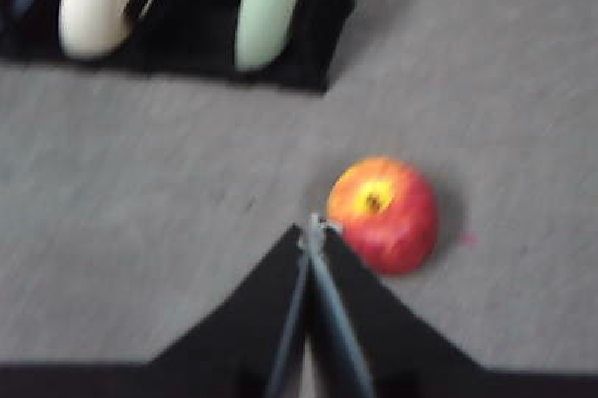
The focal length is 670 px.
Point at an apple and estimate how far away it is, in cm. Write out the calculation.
Location: (385, 212)
Edges: (345, 170), (430, 255)
Size in pixels = sqrt((430 - 345)^2 + (255 - 170)^2) = 120 px
True size ≈ 7.4 cm
Distance from the camera = focal length * true size / size in pixels = 670 * 7.4 / 120 = 41.3 cm
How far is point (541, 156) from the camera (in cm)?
48.4
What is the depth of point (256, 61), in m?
0.51
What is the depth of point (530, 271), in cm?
42.9
